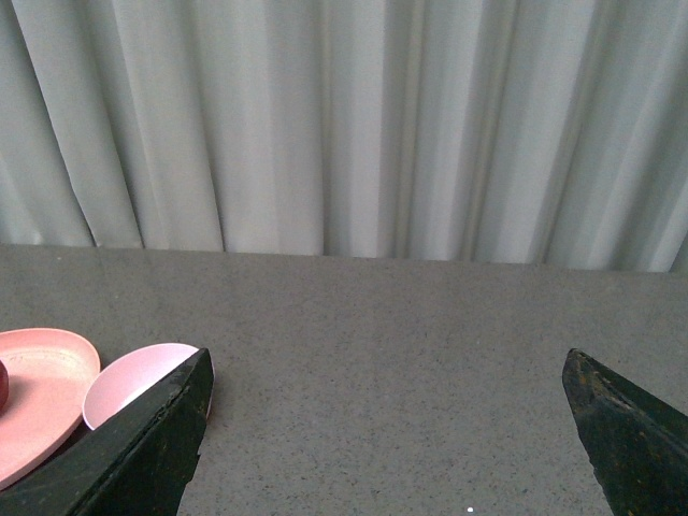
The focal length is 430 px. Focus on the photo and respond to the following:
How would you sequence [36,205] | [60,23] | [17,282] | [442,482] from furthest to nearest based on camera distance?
[36,205], [17,282], [60,23], [442,482]

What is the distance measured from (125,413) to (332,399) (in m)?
0.410

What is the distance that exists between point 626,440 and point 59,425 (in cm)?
50.5

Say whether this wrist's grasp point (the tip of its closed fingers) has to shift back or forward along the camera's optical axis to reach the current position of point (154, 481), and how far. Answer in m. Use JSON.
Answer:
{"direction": "back", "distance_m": 0.025}

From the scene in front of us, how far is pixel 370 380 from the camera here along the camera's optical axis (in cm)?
49.0

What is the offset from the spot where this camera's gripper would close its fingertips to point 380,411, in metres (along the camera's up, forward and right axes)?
(-0.134, 0.351, 0.030)

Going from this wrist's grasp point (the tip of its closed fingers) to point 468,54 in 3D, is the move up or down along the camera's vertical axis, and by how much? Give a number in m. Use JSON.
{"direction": "up", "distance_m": 0.308}

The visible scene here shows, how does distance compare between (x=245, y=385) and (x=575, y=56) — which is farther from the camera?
(x=575, y=56)

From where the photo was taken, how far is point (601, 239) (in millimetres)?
703

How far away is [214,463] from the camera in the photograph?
39.8cm

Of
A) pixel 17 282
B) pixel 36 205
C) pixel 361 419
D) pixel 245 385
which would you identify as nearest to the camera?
pixel 361 419

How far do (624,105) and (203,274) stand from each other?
0.680 meters

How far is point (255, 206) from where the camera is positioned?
2.342ft

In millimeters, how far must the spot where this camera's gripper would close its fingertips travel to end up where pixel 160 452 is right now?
49

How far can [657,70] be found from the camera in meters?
0.566

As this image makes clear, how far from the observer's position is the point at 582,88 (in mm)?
601

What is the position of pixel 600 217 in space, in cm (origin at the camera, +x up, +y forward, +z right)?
(7.4, 68.7, 41.3)

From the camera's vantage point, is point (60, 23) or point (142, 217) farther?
point (142, 217)

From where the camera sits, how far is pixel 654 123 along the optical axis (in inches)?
23.65

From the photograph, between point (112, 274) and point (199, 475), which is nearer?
point (199, 475)

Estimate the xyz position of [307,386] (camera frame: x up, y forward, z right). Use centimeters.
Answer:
(-13.9, 48.1, -4.1)

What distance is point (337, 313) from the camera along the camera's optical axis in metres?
0.601

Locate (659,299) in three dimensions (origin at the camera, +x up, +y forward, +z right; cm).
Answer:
(-5.4, 63.5, 47.2)

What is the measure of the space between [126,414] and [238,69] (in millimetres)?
614

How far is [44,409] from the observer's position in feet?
1.470

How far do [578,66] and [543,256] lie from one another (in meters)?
0.315
